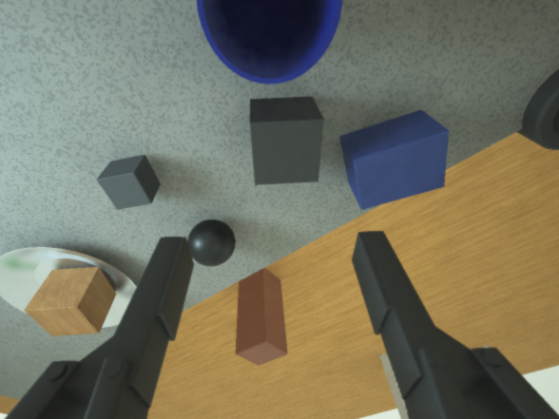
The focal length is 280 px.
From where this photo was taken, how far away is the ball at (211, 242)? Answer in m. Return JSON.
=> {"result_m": 0.310}
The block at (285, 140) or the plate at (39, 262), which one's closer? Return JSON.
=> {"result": "block"}
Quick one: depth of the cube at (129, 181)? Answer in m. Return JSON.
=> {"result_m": 0.268}
